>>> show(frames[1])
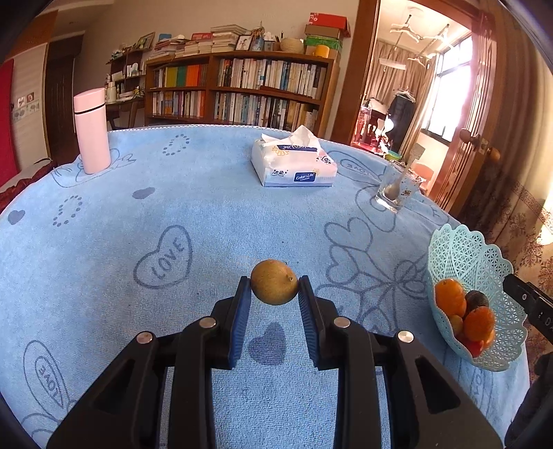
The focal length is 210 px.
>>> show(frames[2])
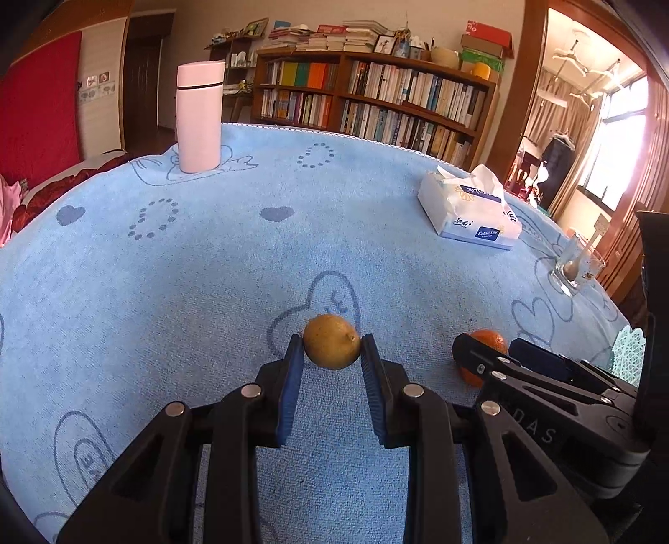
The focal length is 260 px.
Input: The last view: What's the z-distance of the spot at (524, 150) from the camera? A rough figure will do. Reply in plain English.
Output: The camera is separated from the spot at (524, 150) by 2025 mm.
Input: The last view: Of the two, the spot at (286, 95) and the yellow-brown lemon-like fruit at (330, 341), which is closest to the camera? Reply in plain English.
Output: The nearer to the camera, of the spot at (286, 95) and the yellow-brown lemon-like fruit at (330, 341), is the yellow-brown lemon-like fruit at (330, 341).
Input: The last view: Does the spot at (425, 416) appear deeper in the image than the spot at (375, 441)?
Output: no
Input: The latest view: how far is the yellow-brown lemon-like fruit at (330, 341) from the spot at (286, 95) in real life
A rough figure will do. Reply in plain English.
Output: The straight-line distance between the spot at (286, 95) and the yellow-brown lemon-like fruit at (330, 341) is 1892 mm.
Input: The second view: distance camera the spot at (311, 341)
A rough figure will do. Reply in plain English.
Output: The camera depth at the spot at (311, 341) is 112 mm.
